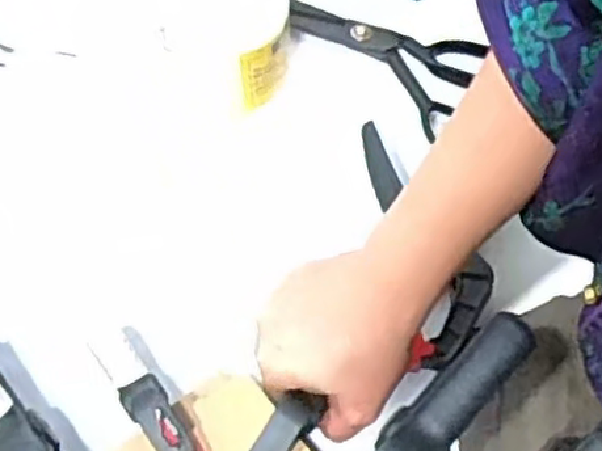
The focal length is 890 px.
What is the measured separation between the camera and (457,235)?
1.453 ft

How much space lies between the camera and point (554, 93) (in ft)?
1.281

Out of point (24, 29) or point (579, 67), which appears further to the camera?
point (24, 29)

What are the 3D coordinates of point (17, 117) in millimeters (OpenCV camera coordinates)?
(-207, -79, 652)

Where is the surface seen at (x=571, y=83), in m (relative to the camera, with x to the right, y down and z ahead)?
(0.118, -0.062, 0.379)

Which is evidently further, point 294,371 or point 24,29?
point 24,29

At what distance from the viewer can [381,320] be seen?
0.462m

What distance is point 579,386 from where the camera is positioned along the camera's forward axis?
56.4 centimetres

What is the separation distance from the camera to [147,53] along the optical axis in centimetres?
68.7

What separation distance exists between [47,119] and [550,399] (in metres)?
0.402

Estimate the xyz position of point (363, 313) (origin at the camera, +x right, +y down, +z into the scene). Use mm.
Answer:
(33, 46, 467)

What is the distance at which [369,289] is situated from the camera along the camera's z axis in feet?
1.526

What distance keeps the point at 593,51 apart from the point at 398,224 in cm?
13.6

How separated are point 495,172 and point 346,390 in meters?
0.143

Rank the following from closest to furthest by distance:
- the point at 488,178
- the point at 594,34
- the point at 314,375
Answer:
1. the point at 594,34
2. the point at 488,178
3. the point at 314,375

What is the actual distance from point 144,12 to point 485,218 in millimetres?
387

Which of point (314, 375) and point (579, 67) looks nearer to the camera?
point (579, 67)

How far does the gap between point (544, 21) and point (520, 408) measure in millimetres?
284

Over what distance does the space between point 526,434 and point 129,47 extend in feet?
1.329

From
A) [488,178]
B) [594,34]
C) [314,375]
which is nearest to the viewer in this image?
[594,34]

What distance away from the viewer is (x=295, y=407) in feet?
1.632

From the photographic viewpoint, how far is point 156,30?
69.9 cm

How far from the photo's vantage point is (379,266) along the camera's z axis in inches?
18.17
